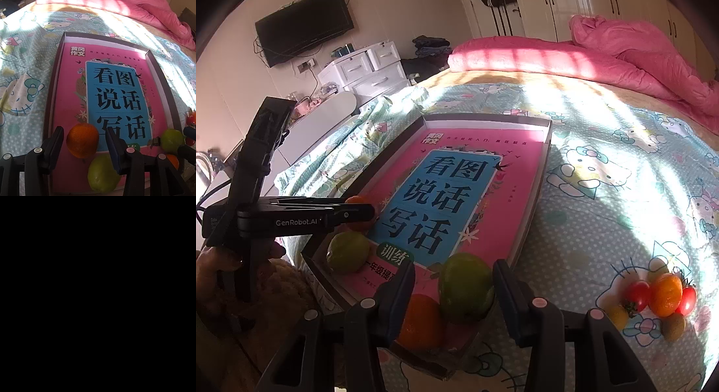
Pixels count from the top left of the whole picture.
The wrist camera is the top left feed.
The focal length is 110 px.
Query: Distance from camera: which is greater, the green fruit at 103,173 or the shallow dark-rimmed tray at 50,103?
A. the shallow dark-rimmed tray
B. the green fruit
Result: A. the shallow dark-rimmed tray
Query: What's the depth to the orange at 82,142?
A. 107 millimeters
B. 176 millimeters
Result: A. 107 millimeters
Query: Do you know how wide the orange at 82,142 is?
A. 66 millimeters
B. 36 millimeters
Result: B. 36 millimeters
